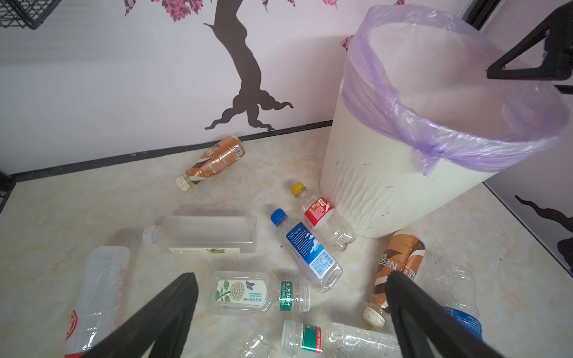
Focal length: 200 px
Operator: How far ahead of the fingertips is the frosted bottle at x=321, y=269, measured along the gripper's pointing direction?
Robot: 6.9 inches.
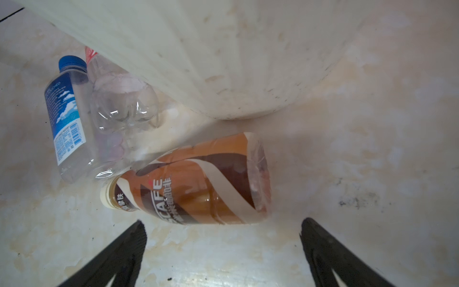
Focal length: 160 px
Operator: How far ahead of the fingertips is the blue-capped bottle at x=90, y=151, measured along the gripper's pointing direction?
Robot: 2.8 inches.
